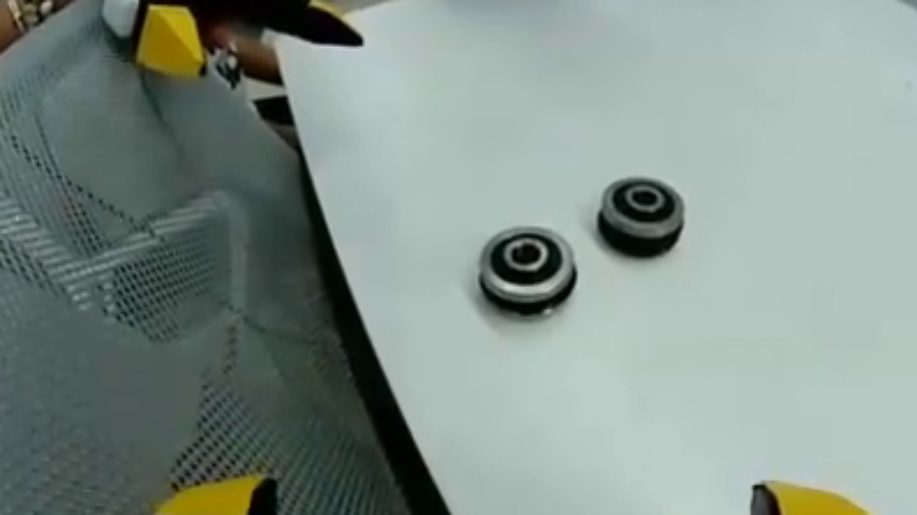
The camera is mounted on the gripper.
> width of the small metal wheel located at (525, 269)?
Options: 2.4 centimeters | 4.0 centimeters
4.0 centimeters
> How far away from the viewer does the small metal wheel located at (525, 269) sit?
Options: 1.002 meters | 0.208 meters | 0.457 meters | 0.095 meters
0.208 meters
